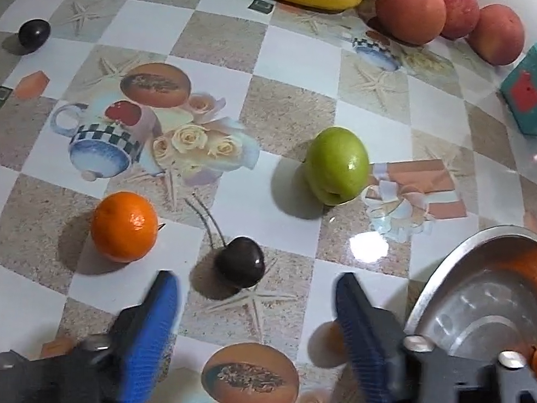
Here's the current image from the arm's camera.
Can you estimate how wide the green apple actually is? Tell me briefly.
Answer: Somewhere near 4.2 cm.
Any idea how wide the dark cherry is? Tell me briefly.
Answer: Close to 2.6 cm.
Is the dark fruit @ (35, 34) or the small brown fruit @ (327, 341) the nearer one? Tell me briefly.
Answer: Should be the small brown fruit.
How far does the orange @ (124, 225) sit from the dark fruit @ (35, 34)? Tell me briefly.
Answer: I get 19.6 cm.
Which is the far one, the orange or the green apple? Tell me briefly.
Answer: My answer is the green apple.
